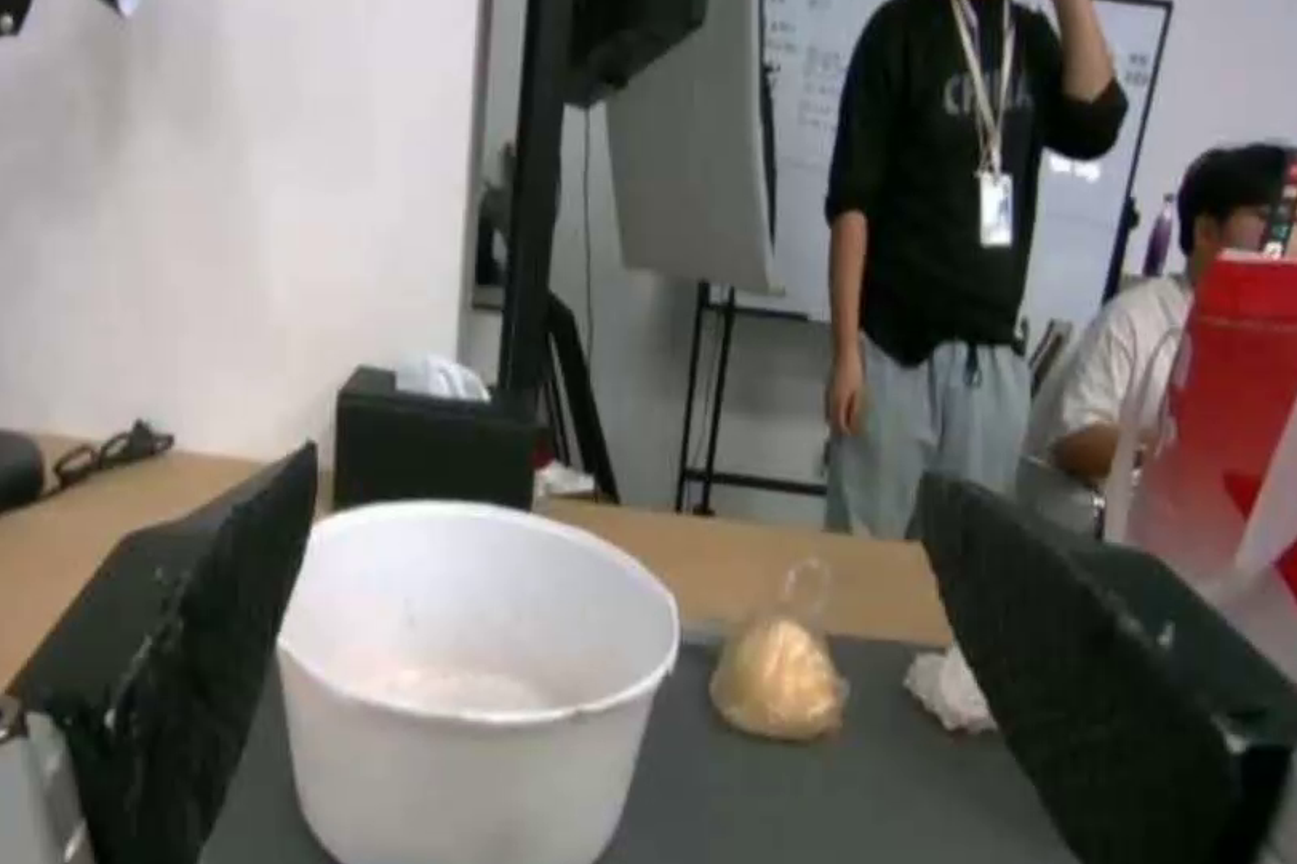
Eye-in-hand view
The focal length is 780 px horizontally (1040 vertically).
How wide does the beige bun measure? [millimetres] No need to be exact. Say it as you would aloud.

eighty-eight millimetres

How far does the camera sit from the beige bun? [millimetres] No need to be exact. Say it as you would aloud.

five hundred twenty-six millimetres

